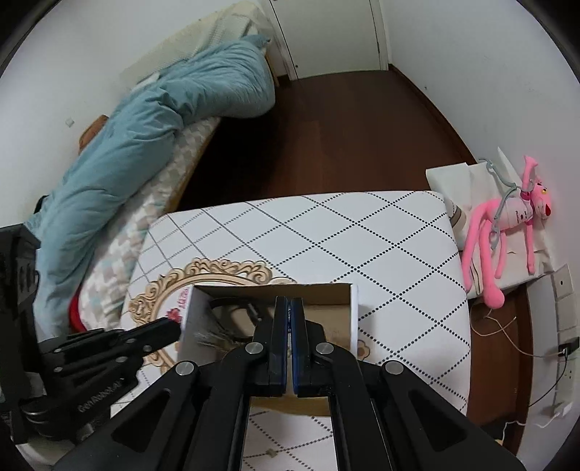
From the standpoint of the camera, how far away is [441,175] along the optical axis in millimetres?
555

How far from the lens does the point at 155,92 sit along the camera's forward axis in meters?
0.455

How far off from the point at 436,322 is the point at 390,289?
0.073 m

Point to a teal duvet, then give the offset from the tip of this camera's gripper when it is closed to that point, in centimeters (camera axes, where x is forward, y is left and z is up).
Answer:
(152,127), offset (31.0, 35.2, 34.3)

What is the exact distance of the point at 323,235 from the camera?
30.5 cm

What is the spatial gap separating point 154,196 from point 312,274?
451mm

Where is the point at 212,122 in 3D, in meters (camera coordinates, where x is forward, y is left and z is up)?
(0.725, 0.288, 0.472)

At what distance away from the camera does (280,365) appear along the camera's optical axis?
74 millimetres

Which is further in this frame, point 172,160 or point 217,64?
point 217,64

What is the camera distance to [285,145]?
1158 millimetres

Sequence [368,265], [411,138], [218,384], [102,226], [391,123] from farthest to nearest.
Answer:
[391,123] > [411,138] > [102,226] > [368,265] > [218,384]

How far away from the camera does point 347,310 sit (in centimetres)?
24.6

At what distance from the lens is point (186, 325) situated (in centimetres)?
21.8

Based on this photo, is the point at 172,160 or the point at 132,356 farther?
the point at 172,160

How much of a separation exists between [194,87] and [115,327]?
718 millimetres

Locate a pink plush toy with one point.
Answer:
[508, 225]

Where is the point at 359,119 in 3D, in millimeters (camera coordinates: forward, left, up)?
(1120, -420, 745)

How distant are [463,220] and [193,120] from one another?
81.7 centimetres

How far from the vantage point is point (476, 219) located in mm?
455
